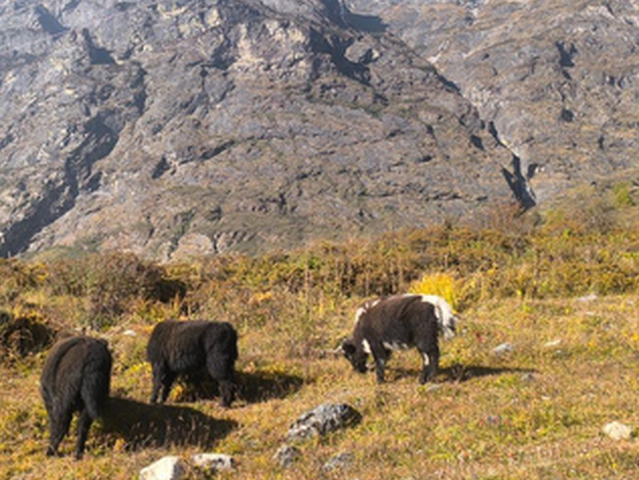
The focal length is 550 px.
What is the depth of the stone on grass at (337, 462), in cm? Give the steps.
Edges: (322, 465), (353, 459)
Physical span ≈ 33.6 cm
Apparent span = √((353 - 322)² + (465 - 459)²) = 32 px
Depth = focal length · physical span / apparent span = 550 · 33.6 / 32 = 577.5 cm
